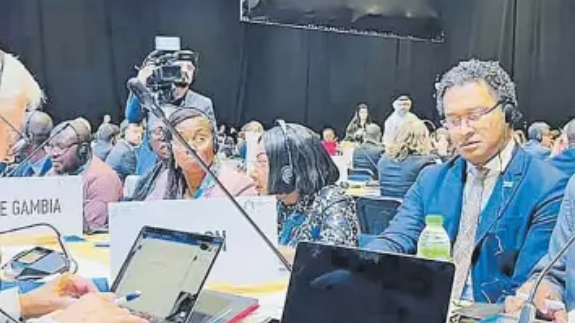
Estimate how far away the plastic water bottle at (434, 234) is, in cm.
211.5
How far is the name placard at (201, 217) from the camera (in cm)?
206.8
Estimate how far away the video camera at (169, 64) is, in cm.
494.1
